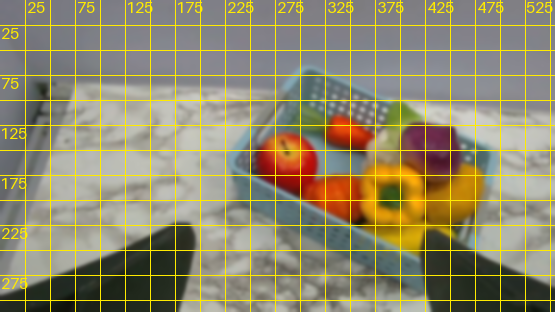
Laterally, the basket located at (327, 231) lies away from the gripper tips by 1.6 cm right.
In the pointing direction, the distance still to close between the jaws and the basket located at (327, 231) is 17.5 cm.
